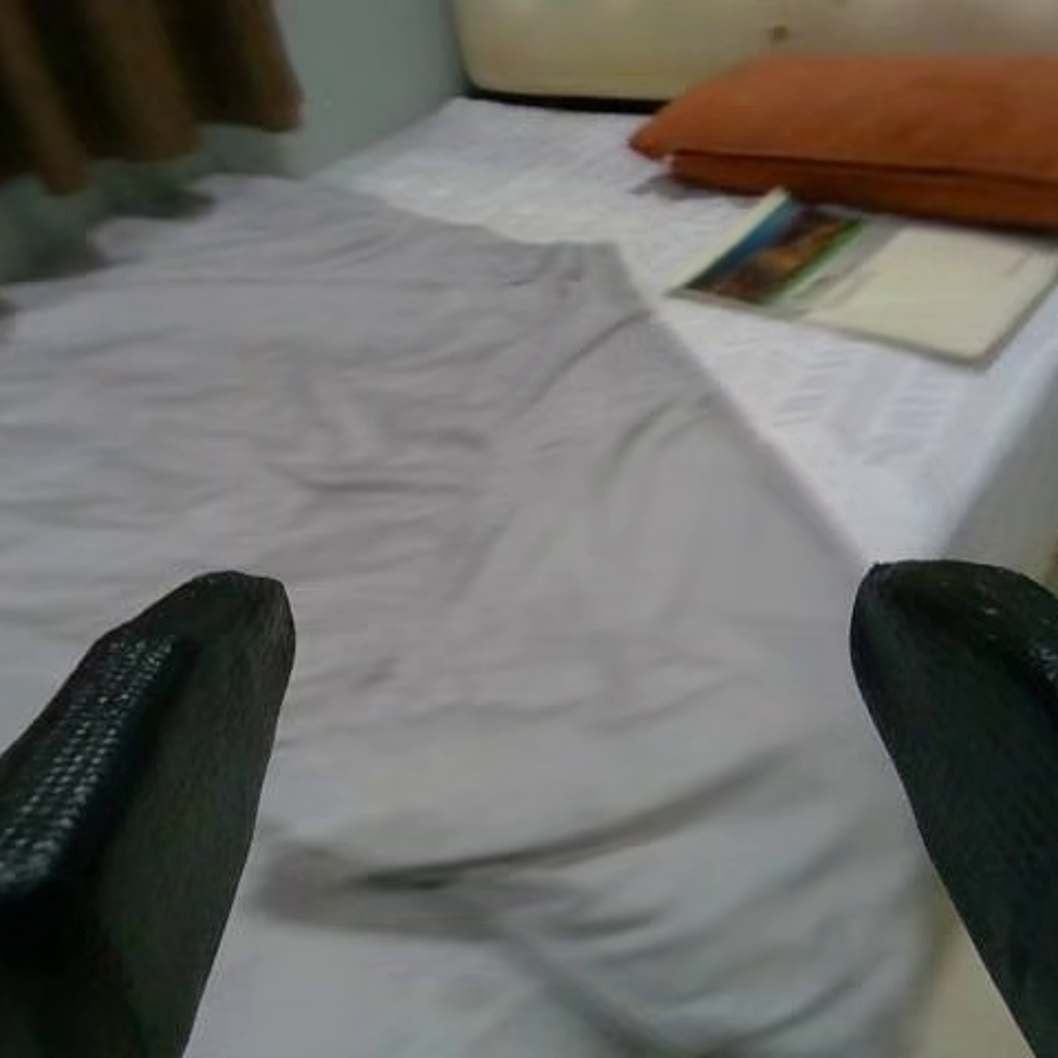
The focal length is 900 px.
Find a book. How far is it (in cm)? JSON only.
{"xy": [849, 276], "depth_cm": 78.5}
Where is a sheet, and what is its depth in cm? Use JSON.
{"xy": [929, 457], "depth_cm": 59.7}
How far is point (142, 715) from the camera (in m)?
0.07
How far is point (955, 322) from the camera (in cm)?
71.1
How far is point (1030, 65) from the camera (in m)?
0.81
